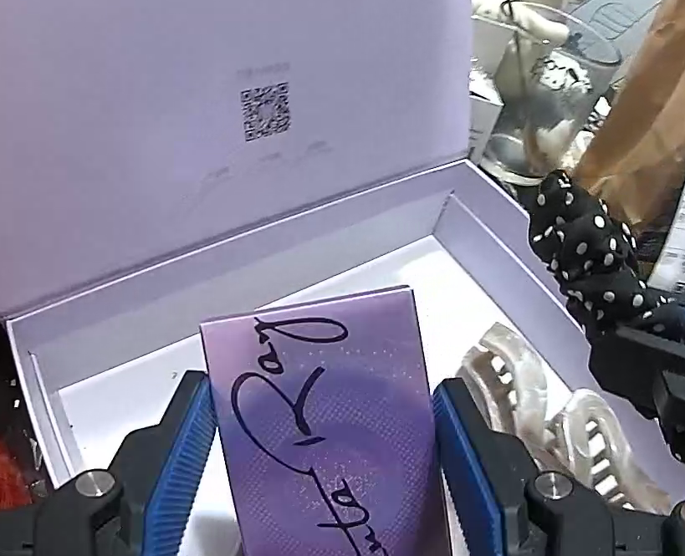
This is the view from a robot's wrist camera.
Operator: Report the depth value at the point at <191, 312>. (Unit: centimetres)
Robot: 20.7 centimetres.
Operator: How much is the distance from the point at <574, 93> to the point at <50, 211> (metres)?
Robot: 0.314 metres.
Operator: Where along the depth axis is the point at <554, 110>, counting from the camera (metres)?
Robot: 0.328 metres.
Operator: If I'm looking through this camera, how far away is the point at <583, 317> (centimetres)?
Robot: 12.6 centimetres.
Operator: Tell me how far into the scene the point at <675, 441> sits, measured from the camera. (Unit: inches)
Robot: 4.7 inches.
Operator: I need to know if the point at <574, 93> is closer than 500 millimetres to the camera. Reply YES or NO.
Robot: YES.
